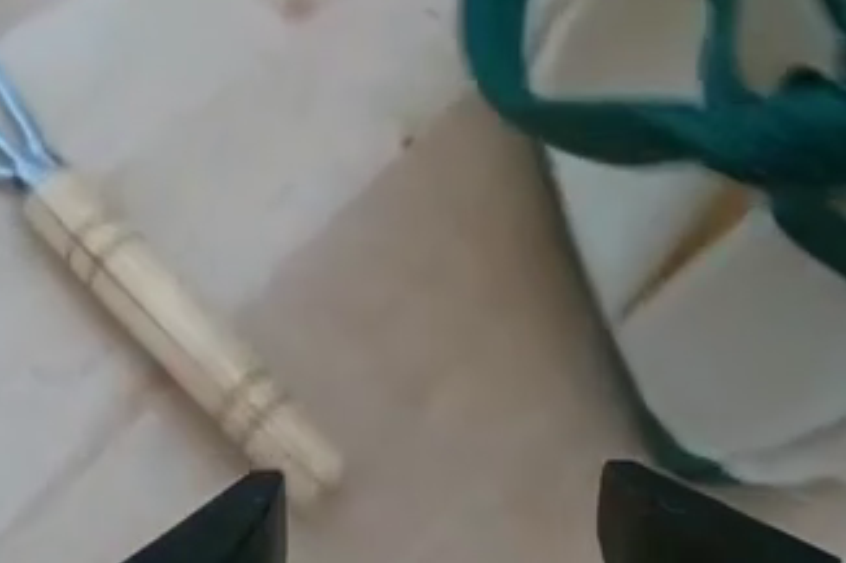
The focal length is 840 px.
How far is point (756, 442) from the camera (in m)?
0.171
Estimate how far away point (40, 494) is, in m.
0.168
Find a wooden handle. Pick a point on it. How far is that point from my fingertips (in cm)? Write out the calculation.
Where the fingertips would meet: pixel (437, 495), depth ≈ 11.0 cm
Wooden handle: pixel (206, 356), depth ≈ 17.1 cm
Ahead = object depth - fingertip depth = 17.1 - 11.0 = 6.1 cm
Right of the fingertips ≈ -4.1 cm
Down from the fingertips ≈ -1.7 cm
Total distance = √(ahead² + right² + down²) = √(6.1² + (-4.1)² + (-1.7)²) = 7.5 cm
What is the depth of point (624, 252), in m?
0.187
